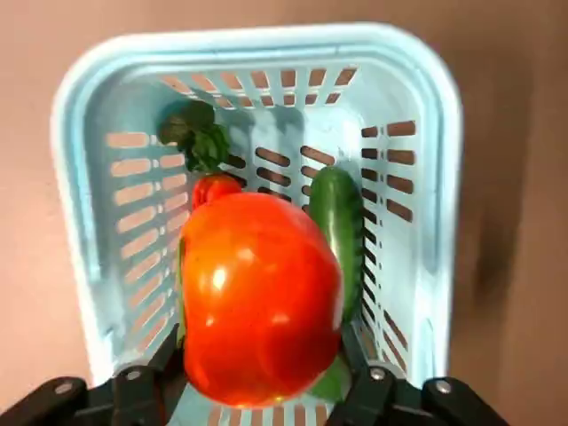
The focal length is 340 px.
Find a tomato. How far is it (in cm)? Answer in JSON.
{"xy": [263, 287], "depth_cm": 11.8}
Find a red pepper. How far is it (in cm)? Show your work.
Pixel: (211, 186)
Edge pixels: (191, 196), (233, 179)
Apparent span = √((233 − 191)² + (196 − 179)²) = 45 px
Physical span ≈ 3.8 cm
Distance from the camera = focal length × physical span ÷ apparent span = 340 × 3.8 ÷ 45 = 28.7 cm
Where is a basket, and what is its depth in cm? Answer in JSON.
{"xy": [356, 95], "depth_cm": 24.5}
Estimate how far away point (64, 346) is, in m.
0.36
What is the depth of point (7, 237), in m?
0.34
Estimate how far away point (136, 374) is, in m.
0.10
